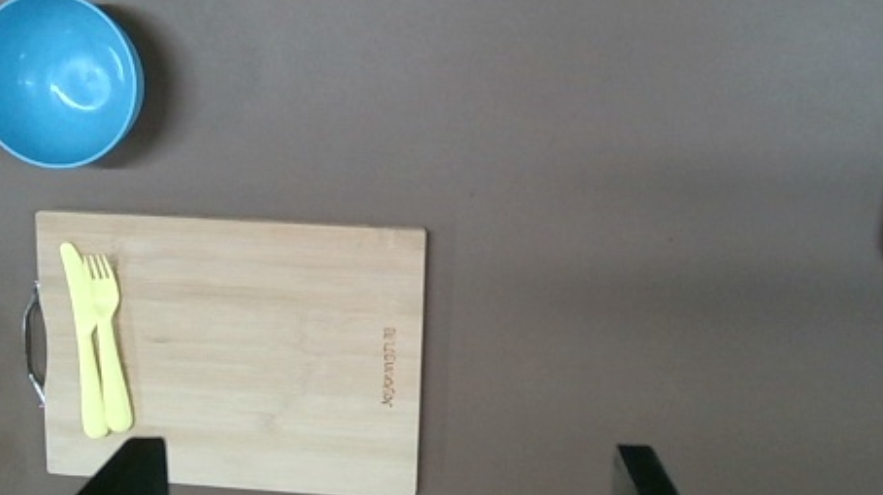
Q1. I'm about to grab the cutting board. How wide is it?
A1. About 32.6 centimeters.

